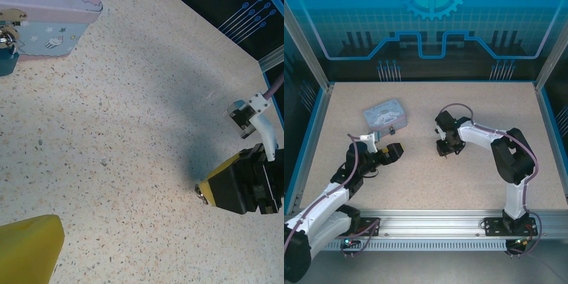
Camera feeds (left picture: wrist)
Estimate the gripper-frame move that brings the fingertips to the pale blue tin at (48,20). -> Move 10.6 cm to the left, 7.7 cm up and 14.3 cm forward.
